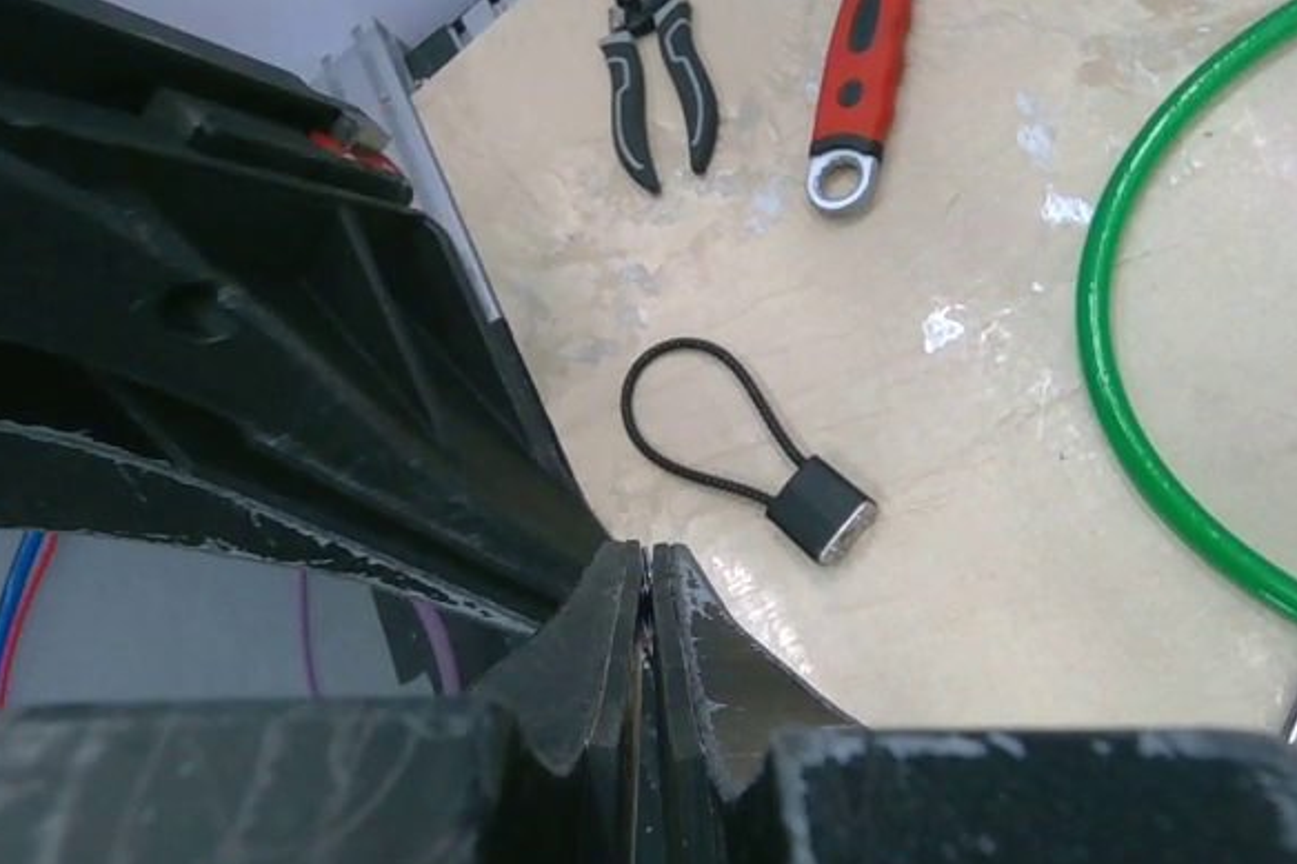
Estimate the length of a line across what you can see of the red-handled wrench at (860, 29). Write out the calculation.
Physical span ≈ 3.3 cm
Endpoints: (836, 24), (905, 40)
Span in pixels = √((905 − 836)² + (40 − 24)²) = 71 px
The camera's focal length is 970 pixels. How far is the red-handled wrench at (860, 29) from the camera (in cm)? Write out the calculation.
Distance = focal length × physical span ÷ span in pixels = 970 × 3.3 ÷ 71 = 45.1 cm
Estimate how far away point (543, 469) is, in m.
0.167
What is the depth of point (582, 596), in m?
0.112
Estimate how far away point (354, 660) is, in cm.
49.7
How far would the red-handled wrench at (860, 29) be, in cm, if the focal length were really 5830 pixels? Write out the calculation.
Distance = focal length × physical span ÷ span in pixels = 5830 × 3.3 ÷ 71 = 271.0 cm
